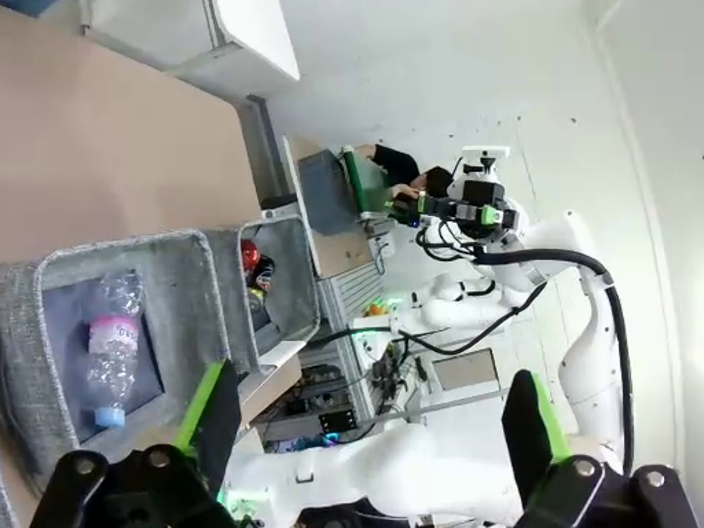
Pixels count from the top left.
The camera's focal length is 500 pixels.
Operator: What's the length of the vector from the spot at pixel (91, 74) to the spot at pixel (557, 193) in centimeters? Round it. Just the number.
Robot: 304
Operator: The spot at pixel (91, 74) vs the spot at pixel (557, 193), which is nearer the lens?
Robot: spot at pixel (91, 74)
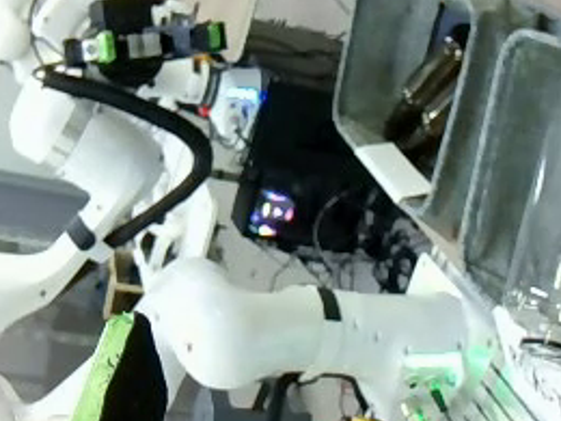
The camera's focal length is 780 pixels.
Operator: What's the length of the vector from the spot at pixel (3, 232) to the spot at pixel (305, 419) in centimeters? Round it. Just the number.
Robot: 281
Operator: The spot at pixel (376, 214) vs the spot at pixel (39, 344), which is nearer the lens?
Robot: spot at pixel (376, 214)
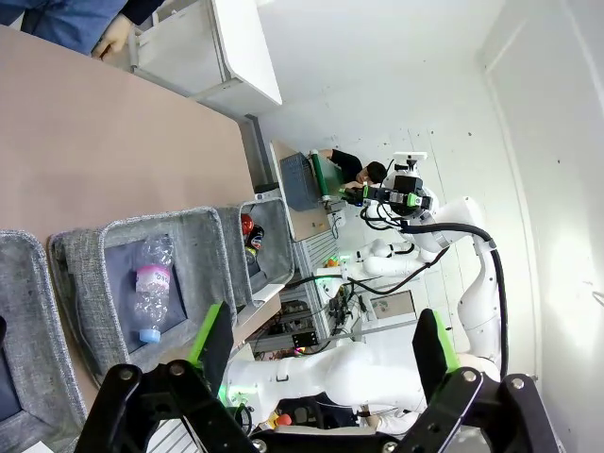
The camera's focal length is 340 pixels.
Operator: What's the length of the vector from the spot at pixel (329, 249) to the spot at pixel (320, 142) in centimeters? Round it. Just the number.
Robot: 148
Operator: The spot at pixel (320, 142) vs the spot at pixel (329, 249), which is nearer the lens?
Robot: spot at pixel (329, 249)
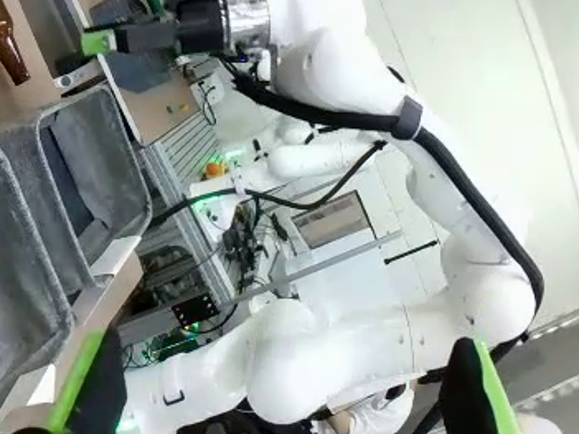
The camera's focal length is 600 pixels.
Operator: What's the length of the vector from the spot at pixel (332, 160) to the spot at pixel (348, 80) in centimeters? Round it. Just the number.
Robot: 138
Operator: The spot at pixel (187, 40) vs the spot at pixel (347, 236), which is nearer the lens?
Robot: spot at pixel (187, 40)
